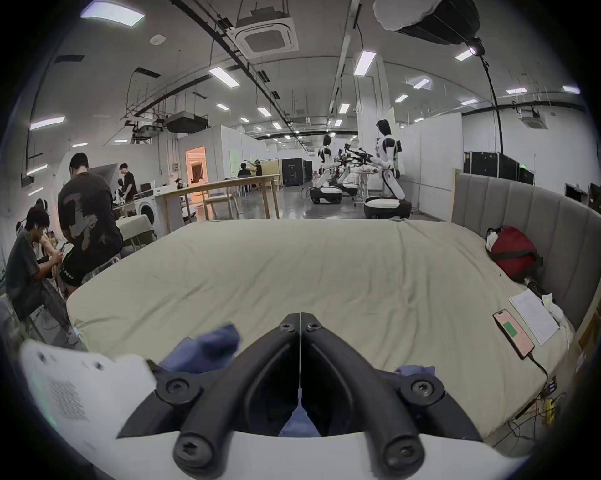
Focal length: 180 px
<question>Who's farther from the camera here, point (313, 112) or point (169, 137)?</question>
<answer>point (313, 112)</answer>
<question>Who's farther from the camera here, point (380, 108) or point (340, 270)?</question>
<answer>point (380, 108)</answer>
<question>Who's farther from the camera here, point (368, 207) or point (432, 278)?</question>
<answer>point (368, 207)</answer>
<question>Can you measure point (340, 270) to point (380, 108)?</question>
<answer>about 631 cm</answer>
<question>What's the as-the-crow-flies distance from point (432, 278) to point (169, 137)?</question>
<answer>about 888 cm</answer>
